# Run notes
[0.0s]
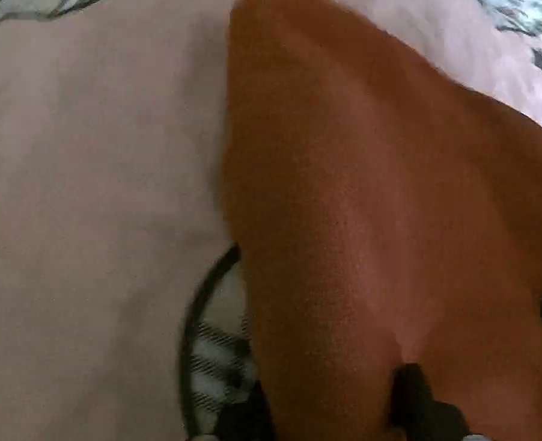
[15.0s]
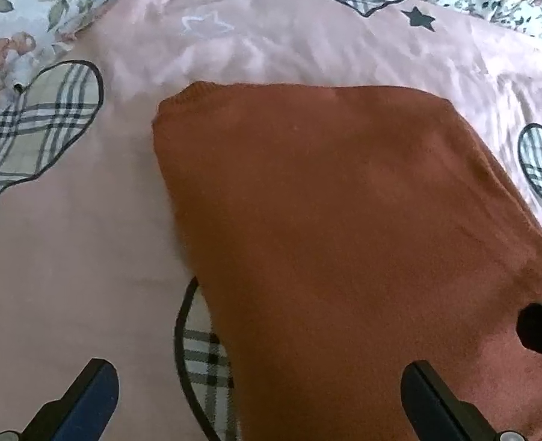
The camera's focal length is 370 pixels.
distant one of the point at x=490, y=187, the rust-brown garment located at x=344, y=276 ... The point at x=490, y=187
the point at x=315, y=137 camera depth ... 244 millimeters
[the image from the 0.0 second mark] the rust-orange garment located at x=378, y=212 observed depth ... 132 millimeters
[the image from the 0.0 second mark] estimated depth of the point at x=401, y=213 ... 144 millimeters
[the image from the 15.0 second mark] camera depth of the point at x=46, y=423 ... 63 millimeters
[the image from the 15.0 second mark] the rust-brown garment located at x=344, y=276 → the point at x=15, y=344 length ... 207 millimeters
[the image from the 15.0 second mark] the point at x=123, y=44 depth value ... 324 millimeters
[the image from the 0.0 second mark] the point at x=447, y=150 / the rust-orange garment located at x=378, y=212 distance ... 70 millimeters
